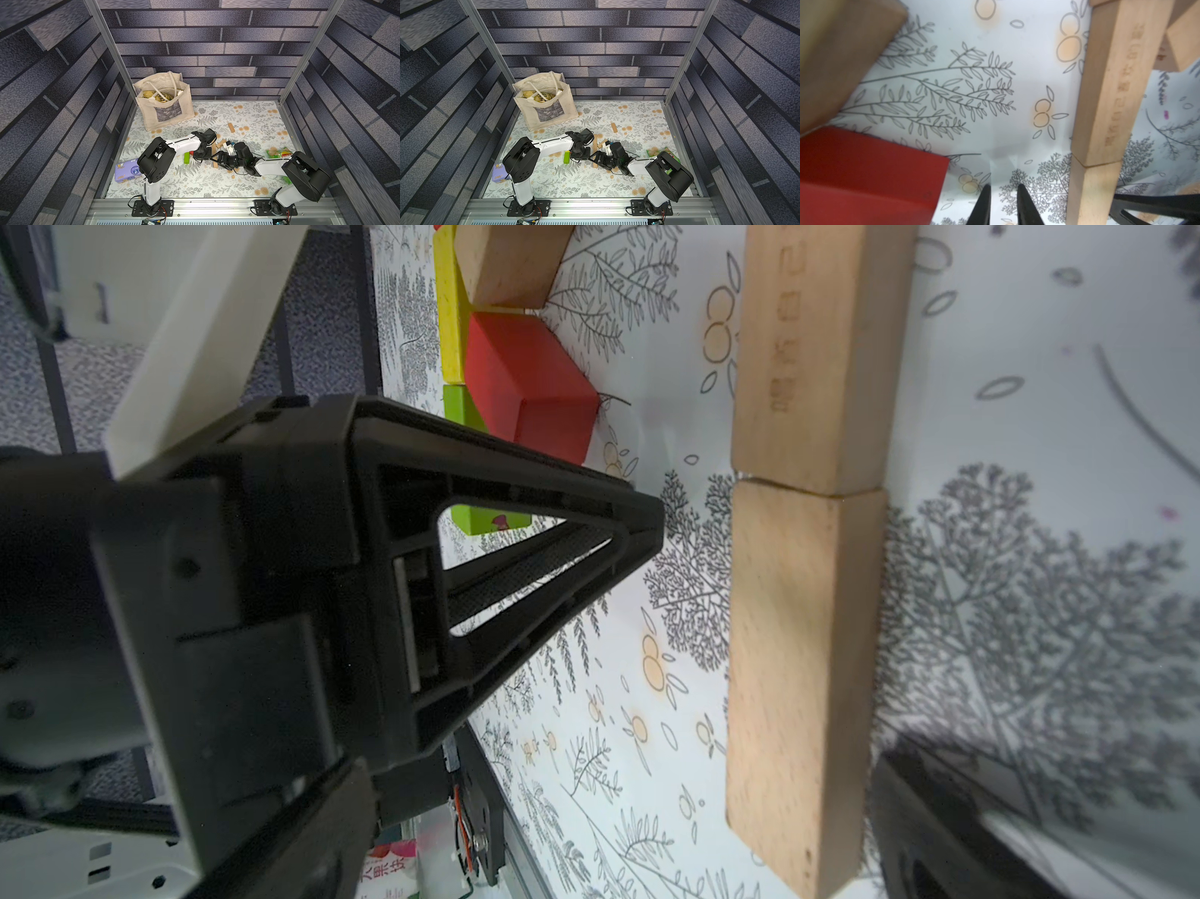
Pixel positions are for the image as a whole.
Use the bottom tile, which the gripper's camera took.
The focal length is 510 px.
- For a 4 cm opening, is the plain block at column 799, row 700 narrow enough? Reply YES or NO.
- YES
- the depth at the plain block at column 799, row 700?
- 9.4 cm
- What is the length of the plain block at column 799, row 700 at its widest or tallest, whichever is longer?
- 7.5 cm
